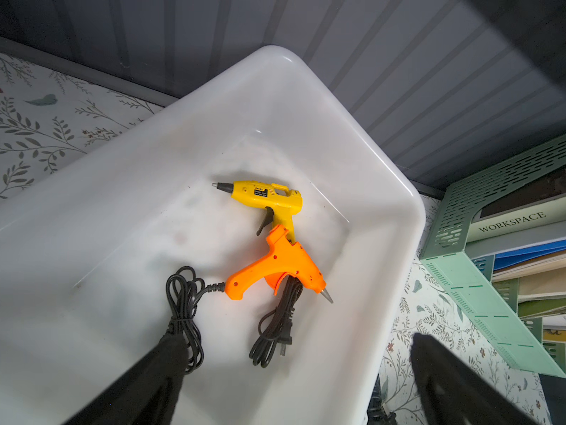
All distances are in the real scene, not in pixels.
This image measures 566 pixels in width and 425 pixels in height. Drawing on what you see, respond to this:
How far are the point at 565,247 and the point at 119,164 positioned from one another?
2.035 feet

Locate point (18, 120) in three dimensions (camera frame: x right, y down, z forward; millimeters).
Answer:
(-295, -97, 283)

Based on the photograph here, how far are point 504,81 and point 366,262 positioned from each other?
323mm

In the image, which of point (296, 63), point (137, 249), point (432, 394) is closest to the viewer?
point (432, 394)

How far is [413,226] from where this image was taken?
317 millimetres

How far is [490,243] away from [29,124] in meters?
0.711

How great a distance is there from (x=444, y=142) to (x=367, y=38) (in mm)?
280

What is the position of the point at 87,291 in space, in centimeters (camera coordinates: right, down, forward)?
(-20.1, 7.6, 25.8)

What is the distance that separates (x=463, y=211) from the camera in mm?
485

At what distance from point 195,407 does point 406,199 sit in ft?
1.166

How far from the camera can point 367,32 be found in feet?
0.953

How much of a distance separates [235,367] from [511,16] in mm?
503

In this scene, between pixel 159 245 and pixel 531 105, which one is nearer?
pixel 159 245

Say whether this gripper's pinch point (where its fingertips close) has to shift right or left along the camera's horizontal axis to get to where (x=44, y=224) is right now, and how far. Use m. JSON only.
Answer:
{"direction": "left", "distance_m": 0.164}

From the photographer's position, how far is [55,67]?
32.2 centimetres

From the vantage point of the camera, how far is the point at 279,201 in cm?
34.6

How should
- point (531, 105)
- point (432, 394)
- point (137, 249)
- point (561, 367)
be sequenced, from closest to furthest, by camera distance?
1. point (432, 394)
2. point (137, 249)
3. point (531, 105)
4. point (561, 367)

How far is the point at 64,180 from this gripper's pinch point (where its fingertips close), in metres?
0.191

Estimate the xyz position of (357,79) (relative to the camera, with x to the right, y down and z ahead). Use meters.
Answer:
(0.112, -0.185, 0.348)

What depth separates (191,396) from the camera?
0.266 metres

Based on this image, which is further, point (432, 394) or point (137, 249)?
point (137, 249)

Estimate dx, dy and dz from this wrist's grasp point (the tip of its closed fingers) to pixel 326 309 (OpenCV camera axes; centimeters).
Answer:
(5.7, 7.6, 23.4)

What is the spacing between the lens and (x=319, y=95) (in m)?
0.319

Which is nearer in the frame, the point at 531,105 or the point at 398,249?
the point at 398,249

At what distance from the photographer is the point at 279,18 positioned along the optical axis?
284 mm

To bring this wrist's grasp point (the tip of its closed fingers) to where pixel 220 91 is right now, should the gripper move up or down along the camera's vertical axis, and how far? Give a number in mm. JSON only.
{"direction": "up", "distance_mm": 171}

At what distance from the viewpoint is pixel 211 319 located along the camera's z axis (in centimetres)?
29.5
